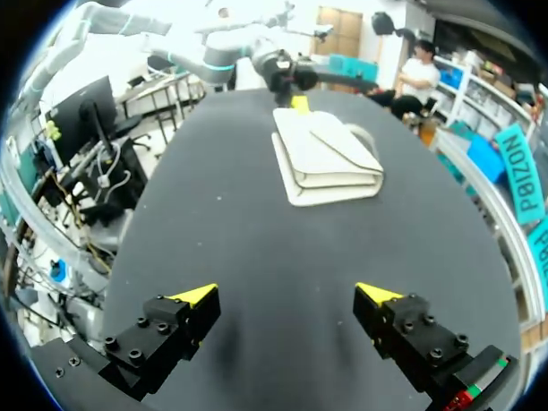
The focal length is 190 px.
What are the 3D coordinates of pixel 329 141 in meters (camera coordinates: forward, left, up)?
(0.256, -0.078, 0.093)

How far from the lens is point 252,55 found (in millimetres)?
388

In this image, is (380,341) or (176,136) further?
(176,136)

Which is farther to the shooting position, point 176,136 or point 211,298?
point 176,136

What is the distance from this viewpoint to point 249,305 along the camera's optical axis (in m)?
0.16

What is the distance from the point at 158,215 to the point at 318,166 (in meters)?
0.22

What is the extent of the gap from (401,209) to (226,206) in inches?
10.05

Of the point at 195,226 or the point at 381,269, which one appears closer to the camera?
the point at 381,269

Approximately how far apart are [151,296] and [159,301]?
5.11 inches

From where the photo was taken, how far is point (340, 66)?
44.31 inches

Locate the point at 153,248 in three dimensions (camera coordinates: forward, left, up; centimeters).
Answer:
(20.0, 15.2, -5.1)

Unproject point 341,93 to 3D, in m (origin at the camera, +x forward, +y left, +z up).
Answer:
(0.679, -0.279, 0.486)

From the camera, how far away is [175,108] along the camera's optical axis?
8.433ft

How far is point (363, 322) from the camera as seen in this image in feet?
0.28

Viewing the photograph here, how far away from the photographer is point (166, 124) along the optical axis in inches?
88.82

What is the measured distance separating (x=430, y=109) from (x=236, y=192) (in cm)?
223.0

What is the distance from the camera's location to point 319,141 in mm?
257

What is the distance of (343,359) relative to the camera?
0.12 meters

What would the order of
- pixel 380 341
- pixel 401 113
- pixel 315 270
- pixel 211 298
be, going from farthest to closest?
pixel 401 113, pixel 315 270, pixel 211 298, pixel 380 341

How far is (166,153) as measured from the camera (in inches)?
13.67

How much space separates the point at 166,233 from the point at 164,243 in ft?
0.05

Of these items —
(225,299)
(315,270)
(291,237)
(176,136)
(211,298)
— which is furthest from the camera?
(176,136)

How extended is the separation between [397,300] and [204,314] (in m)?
0.10
